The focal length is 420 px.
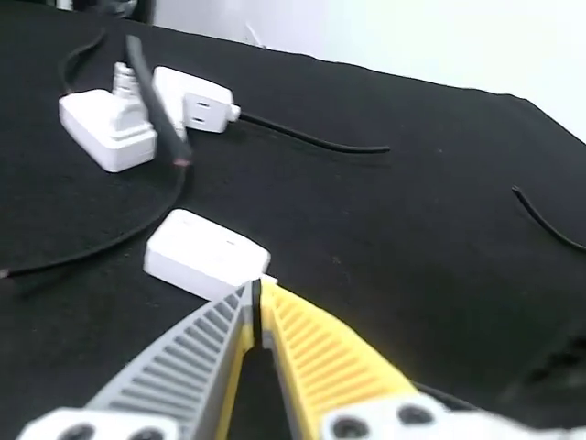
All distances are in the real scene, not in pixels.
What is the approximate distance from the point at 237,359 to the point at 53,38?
0.953 ft

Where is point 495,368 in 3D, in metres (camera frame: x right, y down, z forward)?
(0.116, 0.084, 0.228)

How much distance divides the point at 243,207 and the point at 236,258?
0.061 meters

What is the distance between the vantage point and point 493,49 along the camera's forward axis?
0.742m

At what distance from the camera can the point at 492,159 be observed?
0.412 meters

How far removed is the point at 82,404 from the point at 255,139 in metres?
0.198

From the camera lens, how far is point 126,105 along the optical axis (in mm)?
209

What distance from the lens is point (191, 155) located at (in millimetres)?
258

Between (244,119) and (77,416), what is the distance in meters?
0.256

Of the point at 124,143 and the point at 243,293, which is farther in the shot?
the point at 124,143

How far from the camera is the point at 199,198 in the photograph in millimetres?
235

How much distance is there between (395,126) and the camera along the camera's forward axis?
388 millimetres

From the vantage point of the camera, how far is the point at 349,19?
42.78 inches

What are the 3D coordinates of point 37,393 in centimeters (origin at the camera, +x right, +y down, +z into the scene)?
(-8.5, 6.2, 14.4)

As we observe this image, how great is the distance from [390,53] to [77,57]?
2.696 feet

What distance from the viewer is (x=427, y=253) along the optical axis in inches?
10.83

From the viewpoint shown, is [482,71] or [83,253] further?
[482,71]

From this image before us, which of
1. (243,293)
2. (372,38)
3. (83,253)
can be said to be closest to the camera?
(243,293)

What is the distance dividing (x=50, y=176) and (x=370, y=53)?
3.128ft

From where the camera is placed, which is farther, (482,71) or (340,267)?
(482,71)

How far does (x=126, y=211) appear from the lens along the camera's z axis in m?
0.211

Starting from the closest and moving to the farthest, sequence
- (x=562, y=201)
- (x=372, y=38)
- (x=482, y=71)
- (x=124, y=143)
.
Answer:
(x=124, y=143) < (x=562, y=201) < (x=482, y=71) < (x=372, y=38)

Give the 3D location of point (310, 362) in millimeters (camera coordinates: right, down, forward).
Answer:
(6, 34, 95)
